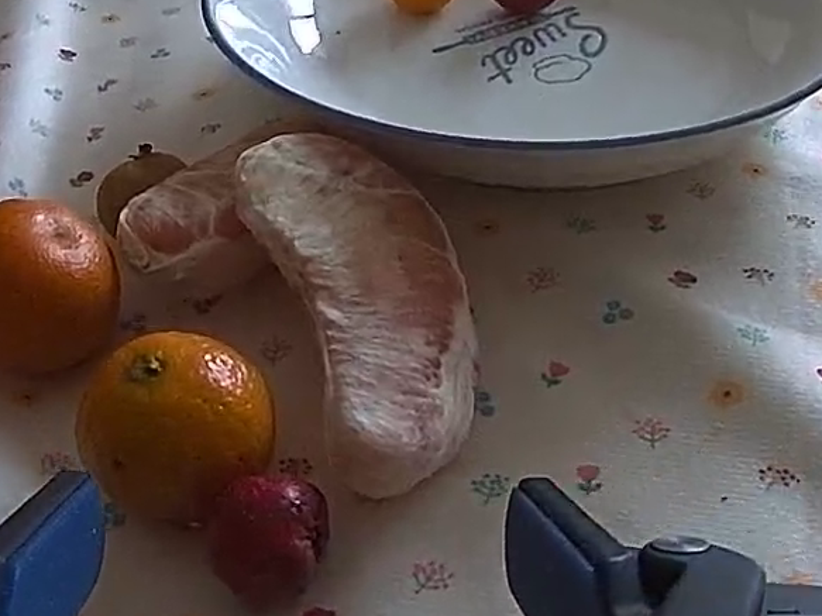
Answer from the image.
If this photo were rotated a quarter turn clockwise, which part would the small red fruit near (268, 534) end up in, bottom or top?
(1) top (2) bottom
1
If the robot was trying to centre the small red fruit near (268, 534), did its aim overshoot to the right?
(1) no (2) yes
2
